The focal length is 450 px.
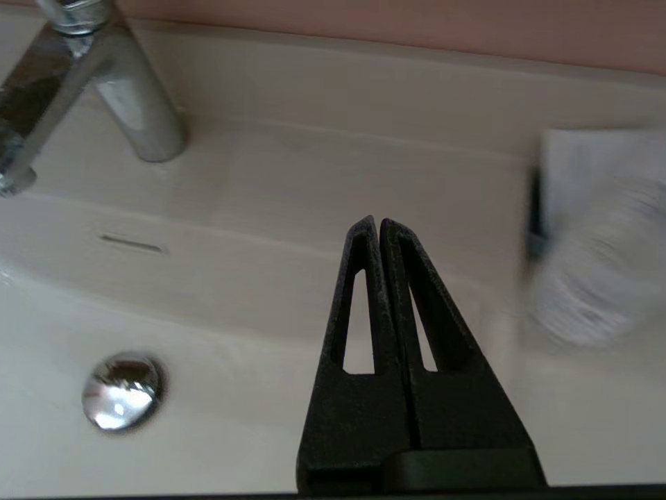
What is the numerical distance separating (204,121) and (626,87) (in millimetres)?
330

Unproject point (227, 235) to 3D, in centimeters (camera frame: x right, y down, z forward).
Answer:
(-8.1, -1.2, 34.8)

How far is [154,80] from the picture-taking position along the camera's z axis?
33.6cm

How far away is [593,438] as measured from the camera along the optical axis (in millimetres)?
289

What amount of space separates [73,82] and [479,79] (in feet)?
0.85

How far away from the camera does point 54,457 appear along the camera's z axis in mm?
366

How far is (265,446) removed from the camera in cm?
35.3

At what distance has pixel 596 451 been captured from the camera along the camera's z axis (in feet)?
0.94

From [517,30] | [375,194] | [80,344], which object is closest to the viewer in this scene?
[517,30]

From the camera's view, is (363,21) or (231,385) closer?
(363,21)

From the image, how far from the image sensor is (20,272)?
45.9cm

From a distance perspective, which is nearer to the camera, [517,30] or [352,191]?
[517,30]

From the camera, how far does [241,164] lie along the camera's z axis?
0.38 meters

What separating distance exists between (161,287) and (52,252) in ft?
0.37

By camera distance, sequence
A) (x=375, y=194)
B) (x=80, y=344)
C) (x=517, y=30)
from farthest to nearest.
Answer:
(x=80, y=344)
(x=375, y=194)
(x=517, y=30)

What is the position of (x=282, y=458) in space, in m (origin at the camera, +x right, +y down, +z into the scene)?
(-0.039, 0.162, 0.346)

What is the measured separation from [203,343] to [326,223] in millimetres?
164

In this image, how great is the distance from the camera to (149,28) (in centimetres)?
36.4

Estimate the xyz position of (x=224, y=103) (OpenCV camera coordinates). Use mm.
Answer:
(-95, -128, 394)

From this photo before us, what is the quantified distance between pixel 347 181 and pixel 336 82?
77mm

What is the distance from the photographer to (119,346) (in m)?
0.41

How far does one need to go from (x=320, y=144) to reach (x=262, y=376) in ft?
0.67

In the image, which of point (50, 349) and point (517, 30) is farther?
point (50, 349)
